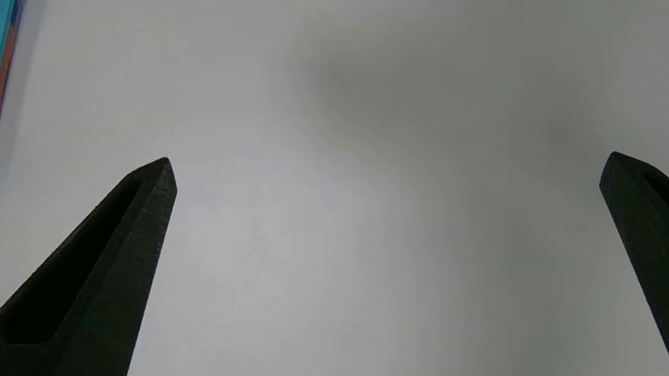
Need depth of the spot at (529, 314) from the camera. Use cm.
28.0 centimetres
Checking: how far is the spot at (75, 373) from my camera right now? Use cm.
8.0 centimetres
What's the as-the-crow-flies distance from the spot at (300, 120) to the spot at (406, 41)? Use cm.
6.2 centimetres
